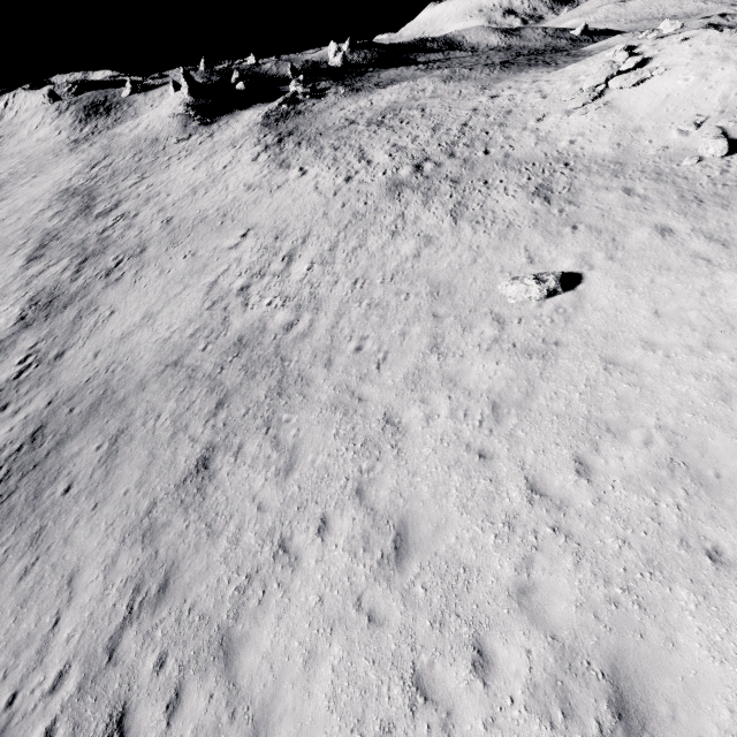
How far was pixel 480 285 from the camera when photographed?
13.5 metres

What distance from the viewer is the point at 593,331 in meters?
10.4

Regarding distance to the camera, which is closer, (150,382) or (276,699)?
(276,699)

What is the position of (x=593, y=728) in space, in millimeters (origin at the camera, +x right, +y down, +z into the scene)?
(3155, 5043, 5164)

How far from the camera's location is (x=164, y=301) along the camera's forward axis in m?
19.0

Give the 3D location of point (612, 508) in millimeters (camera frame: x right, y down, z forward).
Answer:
(4660, 2677, 7051)

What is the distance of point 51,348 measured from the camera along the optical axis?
18000 mm

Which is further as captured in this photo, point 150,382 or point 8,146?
point 8,146

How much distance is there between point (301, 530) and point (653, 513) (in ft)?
24.2

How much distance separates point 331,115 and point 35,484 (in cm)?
4031

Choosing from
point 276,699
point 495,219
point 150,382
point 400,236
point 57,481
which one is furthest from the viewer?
point 400,236

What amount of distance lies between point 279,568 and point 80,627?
4.91 metres

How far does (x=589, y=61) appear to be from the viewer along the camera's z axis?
2433 centimetres

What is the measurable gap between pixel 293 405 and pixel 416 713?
8296mm

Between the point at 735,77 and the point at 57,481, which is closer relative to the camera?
the point at 57,481

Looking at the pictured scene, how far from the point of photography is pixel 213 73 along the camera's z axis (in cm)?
6869

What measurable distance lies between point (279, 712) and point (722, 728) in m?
6.59

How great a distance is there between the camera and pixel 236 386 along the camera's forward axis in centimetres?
1359

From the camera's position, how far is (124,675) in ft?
25.2

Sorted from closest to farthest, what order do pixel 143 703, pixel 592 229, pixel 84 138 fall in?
pixel 143 703
pixel 592 229
pixel 84 138

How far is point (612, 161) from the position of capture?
16094 mm

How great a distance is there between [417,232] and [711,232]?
409 inches

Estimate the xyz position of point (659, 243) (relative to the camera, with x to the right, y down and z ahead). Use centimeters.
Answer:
(936, -402, 1186)
